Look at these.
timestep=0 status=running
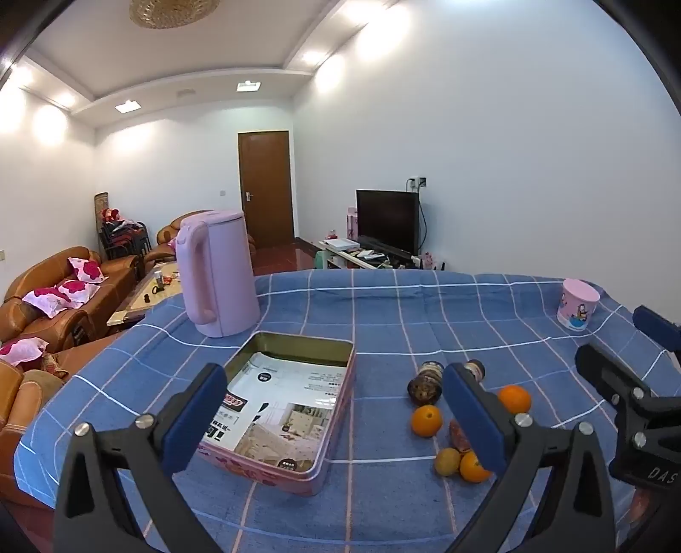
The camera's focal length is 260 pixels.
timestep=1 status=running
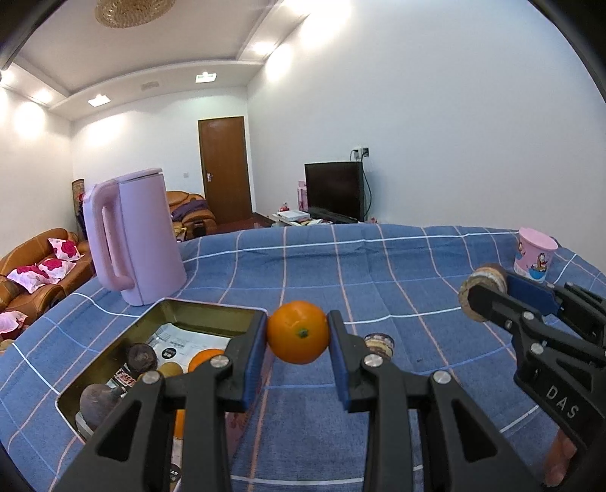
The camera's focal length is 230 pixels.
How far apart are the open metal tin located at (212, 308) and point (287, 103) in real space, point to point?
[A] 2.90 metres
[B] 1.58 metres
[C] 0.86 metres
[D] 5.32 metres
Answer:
[A]
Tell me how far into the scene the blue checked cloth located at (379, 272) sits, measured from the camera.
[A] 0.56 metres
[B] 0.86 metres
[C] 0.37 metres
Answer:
[C]
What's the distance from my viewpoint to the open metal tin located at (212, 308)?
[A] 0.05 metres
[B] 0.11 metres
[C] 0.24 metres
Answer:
[C]
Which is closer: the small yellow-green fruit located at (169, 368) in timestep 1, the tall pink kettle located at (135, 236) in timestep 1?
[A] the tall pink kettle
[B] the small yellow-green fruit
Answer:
[B]
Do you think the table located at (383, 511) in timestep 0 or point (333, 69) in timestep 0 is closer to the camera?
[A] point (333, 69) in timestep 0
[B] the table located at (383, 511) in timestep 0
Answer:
[B]
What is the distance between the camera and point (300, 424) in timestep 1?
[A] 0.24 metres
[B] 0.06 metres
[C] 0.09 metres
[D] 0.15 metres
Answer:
[D]
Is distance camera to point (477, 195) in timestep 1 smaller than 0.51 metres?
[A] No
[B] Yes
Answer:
[A]
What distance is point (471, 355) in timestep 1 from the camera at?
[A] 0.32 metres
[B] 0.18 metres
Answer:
[B]
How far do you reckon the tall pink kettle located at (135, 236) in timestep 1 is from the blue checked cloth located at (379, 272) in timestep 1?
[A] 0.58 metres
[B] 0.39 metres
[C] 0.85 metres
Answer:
[B]
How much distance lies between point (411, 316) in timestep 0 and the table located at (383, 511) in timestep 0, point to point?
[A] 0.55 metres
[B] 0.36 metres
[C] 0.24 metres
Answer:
[B]
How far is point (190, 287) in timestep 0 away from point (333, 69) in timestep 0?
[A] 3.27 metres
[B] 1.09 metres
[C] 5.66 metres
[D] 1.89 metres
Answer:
[A]
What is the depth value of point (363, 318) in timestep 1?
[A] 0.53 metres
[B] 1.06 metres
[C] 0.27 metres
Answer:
[C]
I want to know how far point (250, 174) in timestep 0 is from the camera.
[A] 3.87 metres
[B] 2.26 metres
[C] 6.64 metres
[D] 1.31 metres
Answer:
[A]
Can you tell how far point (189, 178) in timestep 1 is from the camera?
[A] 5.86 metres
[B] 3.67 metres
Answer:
[B]
